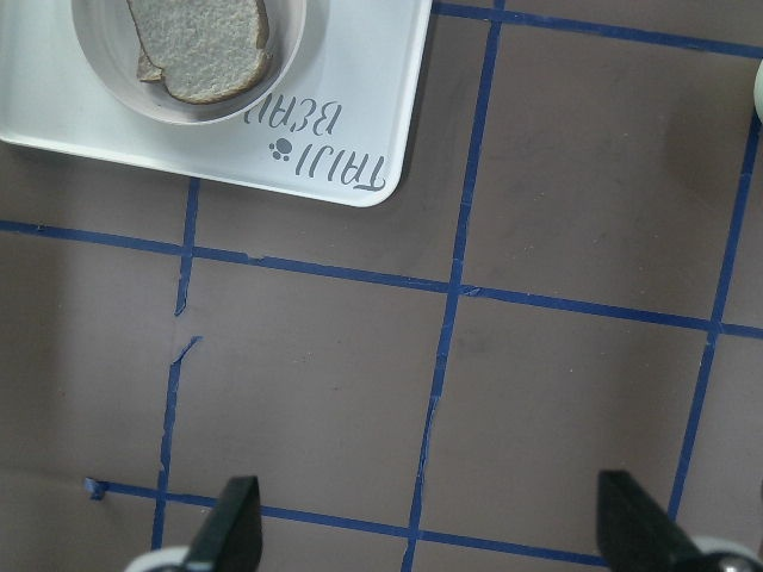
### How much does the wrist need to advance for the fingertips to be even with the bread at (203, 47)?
About 32.7 centimeters.

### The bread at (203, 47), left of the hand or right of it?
left

